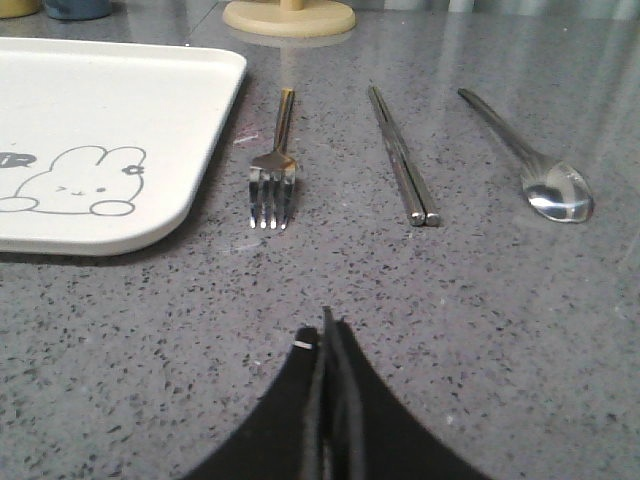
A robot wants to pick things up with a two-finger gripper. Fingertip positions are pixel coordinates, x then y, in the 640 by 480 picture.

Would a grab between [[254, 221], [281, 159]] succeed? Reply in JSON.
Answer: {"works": true}

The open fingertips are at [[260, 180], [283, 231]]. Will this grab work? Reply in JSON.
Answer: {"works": false, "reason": "finger_hits_object"}

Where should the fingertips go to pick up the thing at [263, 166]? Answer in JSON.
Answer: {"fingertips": [[229, 189], [317, 188]]}

